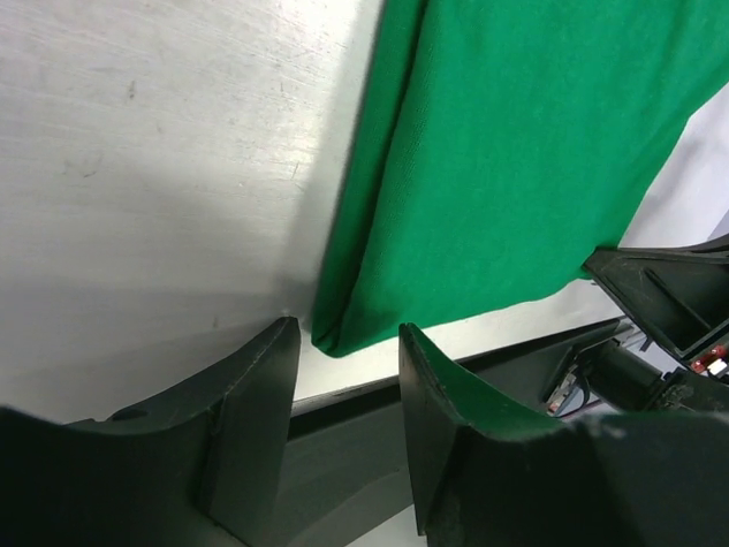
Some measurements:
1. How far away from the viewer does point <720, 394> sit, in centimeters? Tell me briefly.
In camera coordinates, point <720, 394> has a depth of 41 centimeters.
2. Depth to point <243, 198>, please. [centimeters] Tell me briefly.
The z-distance from the camera to point <243, 198> is 11 centimeters.
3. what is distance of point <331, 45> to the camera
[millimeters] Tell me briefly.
Point <331, 45> appears at a camera distance of 107 millimeters.
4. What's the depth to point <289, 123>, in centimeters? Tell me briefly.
The z-distance from the camera to point <289, 123> is 11 centimeters.
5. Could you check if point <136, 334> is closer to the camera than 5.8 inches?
yes
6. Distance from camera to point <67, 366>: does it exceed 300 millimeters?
no
